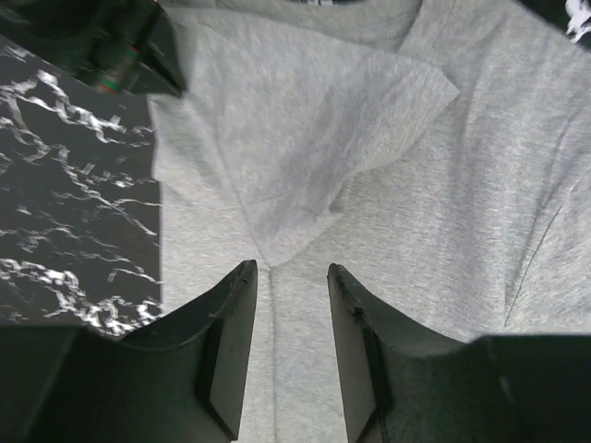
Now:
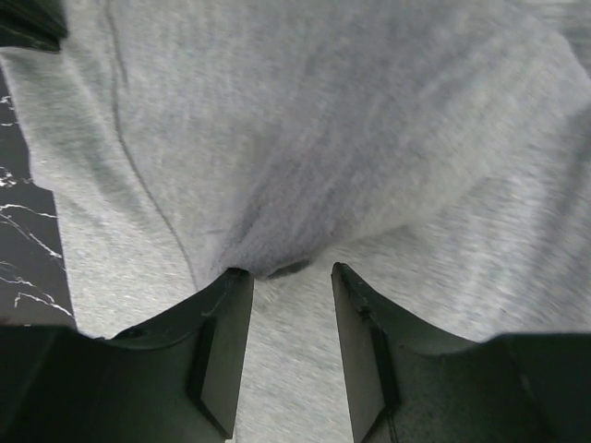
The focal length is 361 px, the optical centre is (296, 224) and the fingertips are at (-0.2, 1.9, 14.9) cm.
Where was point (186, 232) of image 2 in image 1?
[247, 202]
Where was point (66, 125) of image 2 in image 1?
[183, 138]
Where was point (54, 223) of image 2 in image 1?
[156, 209]
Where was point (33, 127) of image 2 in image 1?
[165, 139]
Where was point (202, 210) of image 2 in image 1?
[259, 186]
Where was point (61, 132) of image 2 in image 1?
[180, 142]
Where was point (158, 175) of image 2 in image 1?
[236, 164]
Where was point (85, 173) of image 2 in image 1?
[192, 165]
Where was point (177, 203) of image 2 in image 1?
[245, 181]
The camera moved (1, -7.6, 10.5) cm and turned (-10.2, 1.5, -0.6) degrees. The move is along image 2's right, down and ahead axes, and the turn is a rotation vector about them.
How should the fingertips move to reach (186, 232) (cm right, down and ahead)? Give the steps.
Same point in image 1: (247, 202)
Lens distortion: small
Without the rotation = (247, 202) rotated by (10.2, -1.5, 0.6) degrees = (236, 135)
Disparity in y = 135 - 232 = -97 px
Pixels from centre = 135 - 224 = -89 px
Depth = (focal length × move down - pixels from centre × move ahead) / disparity = (361 × (-7.6) - (-89) × 10.5) / (-97) = (-2743.6 - (-934.5)) / (-97) = -1809.1 / (-97) = 18.7 cm
Right of the camera = (x - centre x) × depth / focal length = (186 - 296) × 18.7 / 361 = -5.7 cm
Down from the camera = (y - centre y) × depth / focal length = (232 - 224) × 18.7 / 361 = 0.4 cm
Offset = (right, down, depth) - fingertips = (-5.7, 0.4, 18.7) - (-0.2, 1.9, 14.9) = (-5.5, -1.5, 3.8) cm
If I closed now, would that point be between the fingertips? no
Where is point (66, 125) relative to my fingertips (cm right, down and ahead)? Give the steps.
Same point in image 1: (183, 138)
Lens distortion: small
Without the rotation = (183, 138) rotated by (10.2, -1.5, 0.6) degrees = (166, 64)
Disparity in x = 166 - 66 = 100 px
Pixels from centre = 166 - 296 = -130 px
Depth = (focal length × move right - pixels from centre × move ahead) / disparity = (361 × 1 - (-130) × 10.5) / 100 = (361 - (-1365)) / 100 = 1726 / 100 = 17.3 cm
Right of the camera ≈ -11.2 cm
Down from the camera ≈ -4.8 cm
Offset = (right, down, depth) - fingertips = (-11.2, -4.8, 17.3) - (-0.2, 1.9, 14.9) = (-11.0, -6.7, 2.4) cm
If I closed now, would that point be between the fingertips? no
